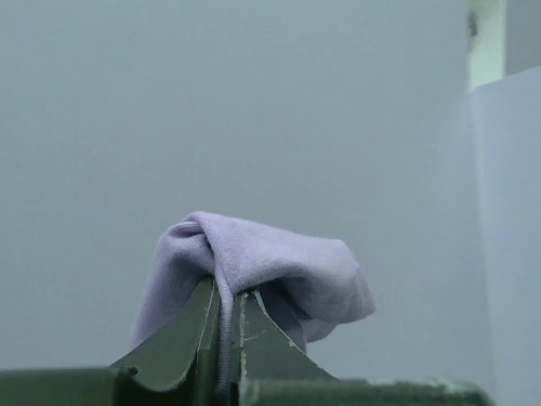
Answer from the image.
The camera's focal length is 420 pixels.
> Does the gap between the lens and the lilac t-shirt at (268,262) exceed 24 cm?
no
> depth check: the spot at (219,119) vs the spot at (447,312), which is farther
Comparing how far the spot at (219,119) and the spot at (447,312) are from the camera, the farther is the spot at (447,312).
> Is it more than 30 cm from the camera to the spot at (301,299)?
no
